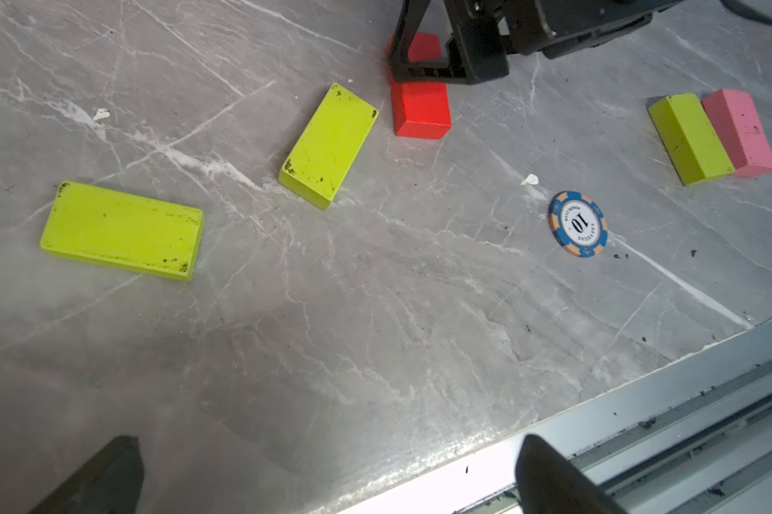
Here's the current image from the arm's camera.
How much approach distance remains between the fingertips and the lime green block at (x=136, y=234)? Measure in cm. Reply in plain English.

That'd be 9.2cm.

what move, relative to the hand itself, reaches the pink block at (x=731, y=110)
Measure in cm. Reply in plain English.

30.2cm to the right, 3.5cm up and 23.1cm forward to reach the pink block at (x=731, y=110).

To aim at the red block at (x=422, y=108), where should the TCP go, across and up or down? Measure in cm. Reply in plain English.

Shift it 5.6cm to the right and 4.8cm up.

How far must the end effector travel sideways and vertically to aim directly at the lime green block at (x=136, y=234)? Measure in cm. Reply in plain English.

Move the gripper 8.2cm to the left and 1.2cm up.

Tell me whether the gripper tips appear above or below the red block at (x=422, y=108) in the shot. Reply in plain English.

In the shot, the gripper tips are below the red block at (x=422, y=108).

